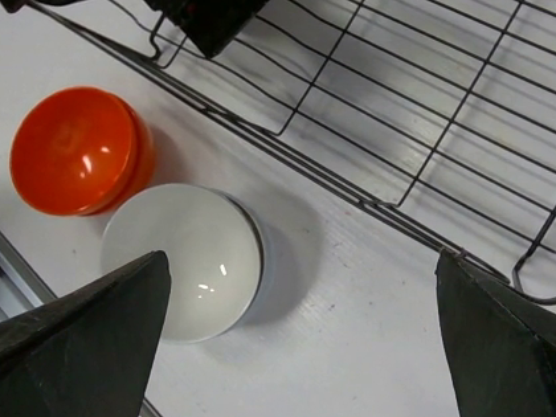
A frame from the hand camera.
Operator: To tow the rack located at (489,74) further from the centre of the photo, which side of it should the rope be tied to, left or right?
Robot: right
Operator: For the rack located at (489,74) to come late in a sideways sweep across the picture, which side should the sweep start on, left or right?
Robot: left
